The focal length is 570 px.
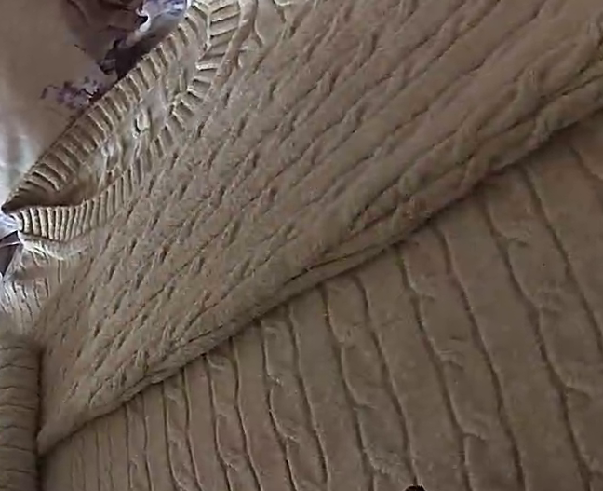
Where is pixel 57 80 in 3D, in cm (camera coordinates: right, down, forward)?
(-13.0, -9.6, 28.9)

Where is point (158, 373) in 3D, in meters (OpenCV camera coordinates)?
(-0.055, 0.049, 0.212)

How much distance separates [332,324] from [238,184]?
0.247ft

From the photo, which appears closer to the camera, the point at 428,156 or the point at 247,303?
the point at 428,156

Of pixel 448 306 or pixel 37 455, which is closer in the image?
pixel 448 306

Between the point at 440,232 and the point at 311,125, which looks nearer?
the point at 440,232

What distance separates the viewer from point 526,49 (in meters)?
0.126

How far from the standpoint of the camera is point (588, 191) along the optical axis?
0.116 metres

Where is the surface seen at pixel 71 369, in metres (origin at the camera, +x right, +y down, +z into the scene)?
(-0.118, 0.061, 0.272)

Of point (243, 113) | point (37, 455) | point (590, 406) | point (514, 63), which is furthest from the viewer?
point (37, 455)

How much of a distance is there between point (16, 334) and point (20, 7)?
0.691ft

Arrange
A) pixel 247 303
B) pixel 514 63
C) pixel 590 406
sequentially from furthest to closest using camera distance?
1. pixel 247 303
2. pixel 514 63
3. pixel 590 406

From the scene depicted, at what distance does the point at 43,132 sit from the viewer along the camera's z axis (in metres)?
0.301

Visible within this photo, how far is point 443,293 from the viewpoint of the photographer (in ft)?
0.446

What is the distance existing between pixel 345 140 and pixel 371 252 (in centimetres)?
3.9

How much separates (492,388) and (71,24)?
282 millimetres

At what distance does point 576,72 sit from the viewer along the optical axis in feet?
0.369

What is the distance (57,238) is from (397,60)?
24.6 cm

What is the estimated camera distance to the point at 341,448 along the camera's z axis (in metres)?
0.144

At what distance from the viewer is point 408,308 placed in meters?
0.143

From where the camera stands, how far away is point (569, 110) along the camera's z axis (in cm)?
11.7

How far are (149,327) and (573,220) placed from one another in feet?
0.551

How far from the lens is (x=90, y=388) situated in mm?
249
